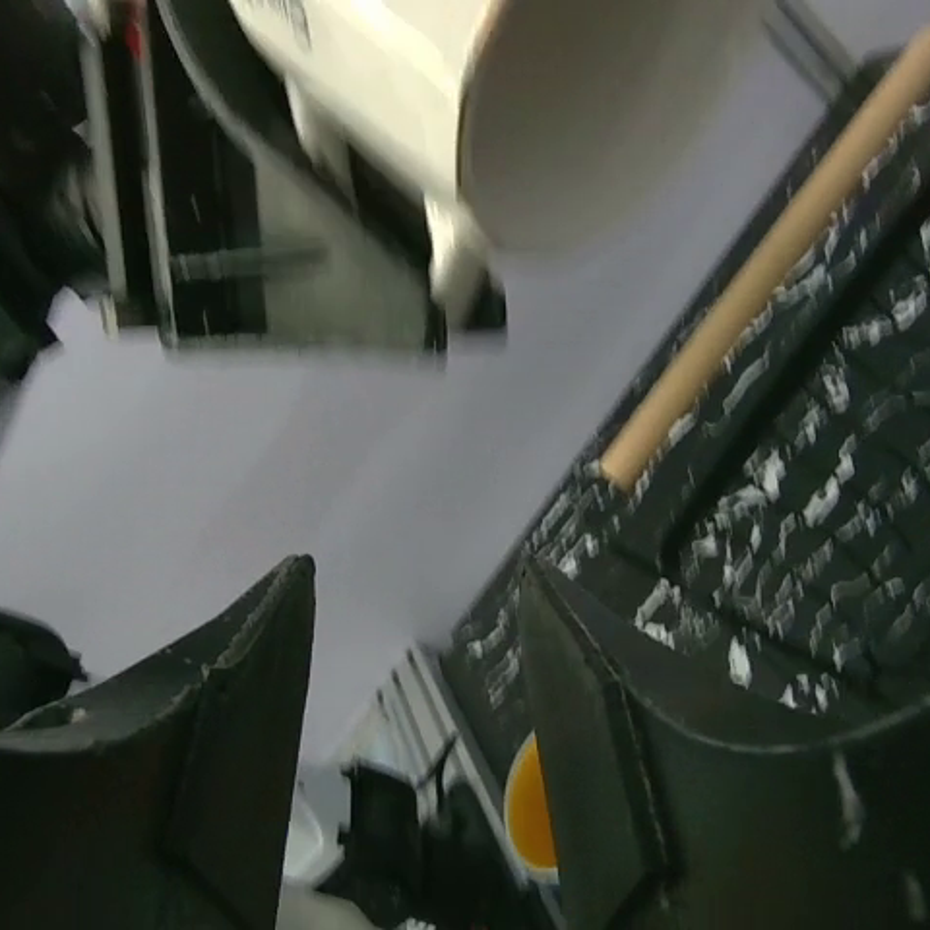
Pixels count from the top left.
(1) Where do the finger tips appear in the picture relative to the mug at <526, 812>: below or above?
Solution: Above.
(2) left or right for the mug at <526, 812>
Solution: Right.
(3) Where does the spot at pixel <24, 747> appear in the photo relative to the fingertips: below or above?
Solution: Below.
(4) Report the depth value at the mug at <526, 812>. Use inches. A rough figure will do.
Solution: Roughly 17 inches.
